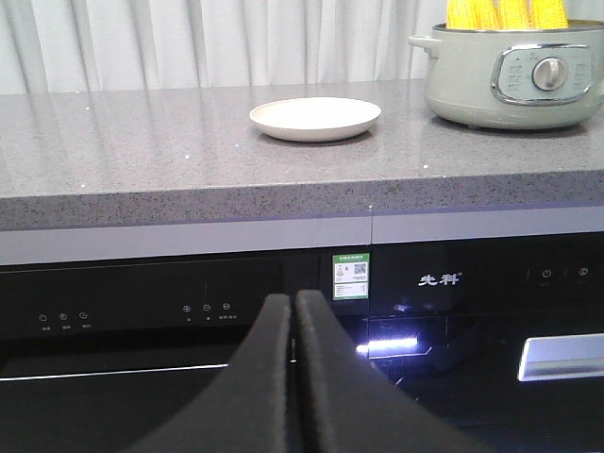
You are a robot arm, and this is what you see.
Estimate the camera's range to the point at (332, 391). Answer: 0.074 m.
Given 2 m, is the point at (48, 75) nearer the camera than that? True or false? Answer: True.
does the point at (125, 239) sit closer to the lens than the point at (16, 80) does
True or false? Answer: True.
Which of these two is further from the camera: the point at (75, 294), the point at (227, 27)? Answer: The point at (227, 27).
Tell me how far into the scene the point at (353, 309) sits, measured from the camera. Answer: 0.603 m.
